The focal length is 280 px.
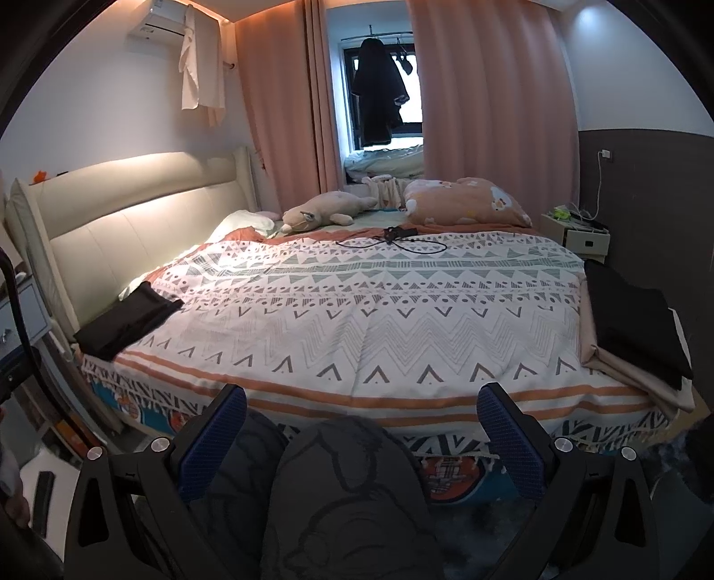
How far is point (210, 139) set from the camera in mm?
1530

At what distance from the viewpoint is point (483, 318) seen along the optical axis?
0.52 meters

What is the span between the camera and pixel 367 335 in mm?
518

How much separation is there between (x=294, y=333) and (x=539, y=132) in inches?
83.74

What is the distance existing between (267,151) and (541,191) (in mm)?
2102

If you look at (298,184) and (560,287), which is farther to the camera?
(298,184)

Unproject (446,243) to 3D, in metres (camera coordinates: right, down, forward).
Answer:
(0.333, -0.246, 1.007)

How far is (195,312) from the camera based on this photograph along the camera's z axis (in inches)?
26.44

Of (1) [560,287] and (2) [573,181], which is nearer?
(1) [560,287]

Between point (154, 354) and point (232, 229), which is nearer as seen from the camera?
point (154, 354)

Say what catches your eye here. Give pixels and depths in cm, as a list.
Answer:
- nightstand [575, 236]: 131.1 cm
- patterned bedspread [379, 321]: 55.9 cm
- folded black garment [127, 323]: 57.3 cm

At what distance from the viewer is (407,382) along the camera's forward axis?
0.40 meters

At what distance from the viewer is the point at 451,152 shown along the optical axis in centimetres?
162.9

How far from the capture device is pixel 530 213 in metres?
1.68

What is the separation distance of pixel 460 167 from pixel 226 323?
1796 mm

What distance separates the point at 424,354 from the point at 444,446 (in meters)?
0.16

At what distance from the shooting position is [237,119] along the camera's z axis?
5.588 ft

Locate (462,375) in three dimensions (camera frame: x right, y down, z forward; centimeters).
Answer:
(15.6, 10.7, 39.3)
